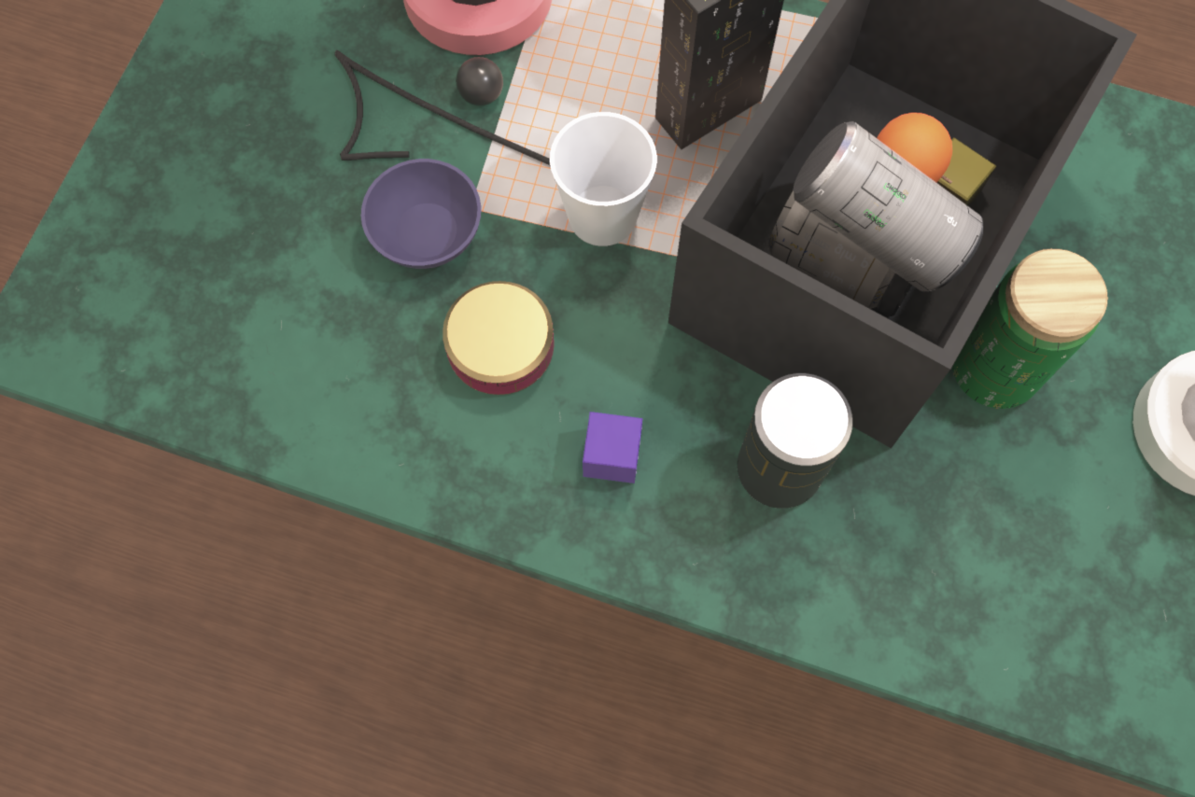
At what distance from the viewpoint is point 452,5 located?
1.05m

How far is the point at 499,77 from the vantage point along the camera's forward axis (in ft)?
3.39

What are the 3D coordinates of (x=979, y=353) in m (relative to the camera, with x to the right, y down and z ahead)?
(0.281, -0.033, 0.911)

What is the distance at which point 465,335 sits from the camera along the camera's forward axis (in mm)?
950

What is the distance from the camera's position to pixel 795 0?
43.16 inches

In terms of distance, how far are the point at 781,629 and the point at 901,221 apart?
306 millimetres

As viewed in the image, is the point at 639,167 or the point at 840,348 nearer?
the point at 840,348

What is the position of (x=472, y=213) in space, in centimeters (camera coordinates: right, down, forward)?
(-10.1, -15.0, 100.1)

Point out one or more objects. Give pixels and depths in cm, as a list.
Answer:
- can (888,207): 83.8 cm

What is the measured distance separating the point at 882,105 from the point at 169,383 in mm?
631

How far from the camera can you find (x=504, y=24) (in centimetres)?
104.6

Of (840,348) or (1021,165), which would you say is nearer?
(840,348)

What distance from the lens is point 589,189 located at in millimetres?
1027

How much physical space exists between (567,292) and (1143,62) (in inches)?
54.52

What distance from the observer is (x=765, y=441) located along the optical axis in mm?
833

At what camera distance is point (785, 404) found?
33.03 inches

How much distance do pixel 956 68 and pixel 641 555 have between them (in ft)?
1.53

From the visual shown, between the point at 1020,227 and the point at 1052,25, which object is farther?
the point at 1052,25
